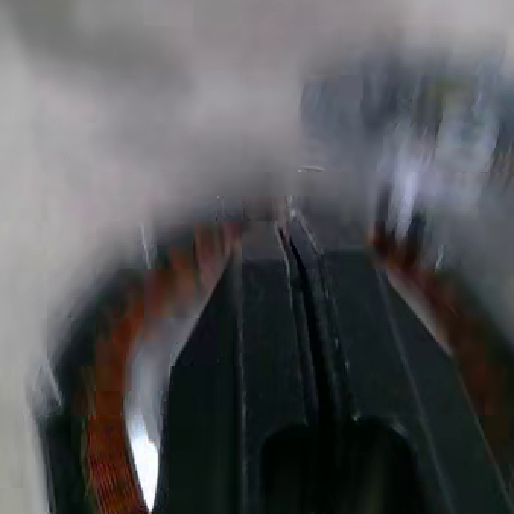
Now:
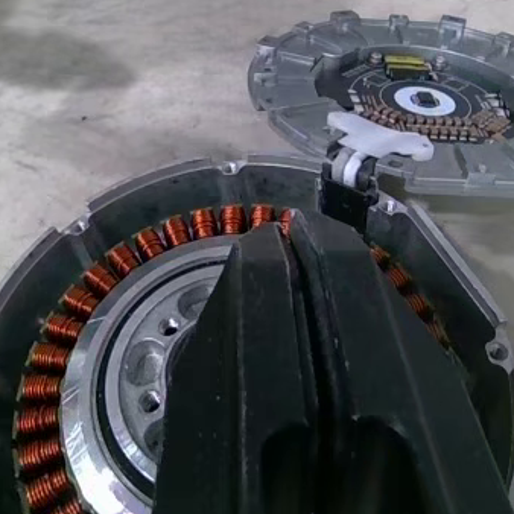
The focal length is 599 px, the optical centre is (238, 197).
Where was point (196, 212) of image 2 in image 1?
hidden
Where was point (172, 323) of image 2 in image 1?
hidden
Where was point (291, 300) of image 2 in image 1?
on the gripper
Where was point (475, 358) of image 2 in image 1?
out of view
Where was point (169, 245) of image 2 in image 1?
hidden
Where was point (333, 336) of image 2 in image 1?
on the gripper
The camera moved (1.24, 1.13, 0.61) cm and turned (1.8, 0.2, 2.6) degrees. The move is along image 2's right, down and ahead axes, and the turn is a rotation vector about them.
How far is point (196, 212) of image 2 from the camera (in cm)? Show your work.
In image 1: hidden, so can't triangulate
Depth ≈ 13.0 cm
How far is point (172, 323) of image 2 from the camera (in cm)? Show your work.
In image 1: hidden, so can't triangulate
Depth ≈ 11.2 cm
